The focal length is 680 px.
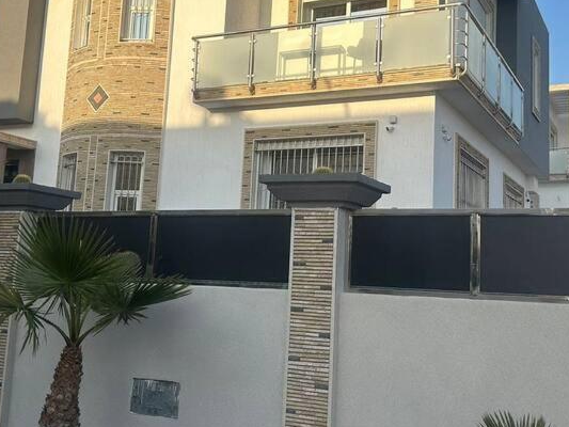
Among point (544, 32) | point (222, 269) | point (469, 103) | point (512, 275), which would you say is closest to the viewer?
point (512, 275)

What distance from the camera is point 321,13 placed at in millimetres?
13041

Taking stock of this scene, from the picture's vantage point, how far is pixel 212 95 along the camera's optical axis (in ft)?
38.7

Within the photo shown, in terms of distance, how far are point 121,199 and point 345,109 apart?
4.55m

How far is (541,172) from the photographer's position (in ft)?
57.4

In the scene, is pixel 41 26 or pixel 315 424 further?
pixel 41 26

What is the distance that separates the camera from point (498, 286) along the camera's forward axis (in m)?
6.16

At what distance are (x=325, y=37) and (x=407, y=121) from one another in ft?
6.60

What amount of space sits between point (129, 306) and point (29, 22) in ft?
31.0

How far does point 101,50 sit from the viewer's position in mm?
12754

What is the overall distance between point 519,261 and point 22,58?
1132 cm

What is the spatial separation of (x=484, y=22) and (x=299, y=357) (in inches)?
371

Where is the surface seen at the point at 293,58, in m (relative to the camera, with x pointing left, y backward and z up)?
(-0.14, -11.36, 2.62)

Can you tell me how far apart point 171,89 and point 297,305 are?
23.0 feet

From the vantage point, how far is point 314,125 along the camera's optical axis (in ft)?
37.3

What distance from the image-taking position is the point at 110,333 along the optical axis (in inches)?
315

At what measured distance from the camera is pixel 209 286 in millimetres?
7527

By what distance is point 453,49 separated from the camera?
9.96 meters

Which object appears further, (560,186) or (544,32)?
(560,186)

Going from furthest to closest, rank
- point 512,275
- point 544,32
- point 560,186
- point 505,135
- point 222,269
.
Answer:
point 560,186
point 544,32
point 505,135
point 222,269
point 512,275

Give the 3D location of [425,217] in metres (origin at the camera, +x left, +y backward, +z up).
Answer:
(-1.37, -6.62, -0.03)

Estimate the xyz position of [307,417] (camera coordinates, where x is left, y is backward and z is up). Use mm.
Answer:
(-225, -6608, -1946)
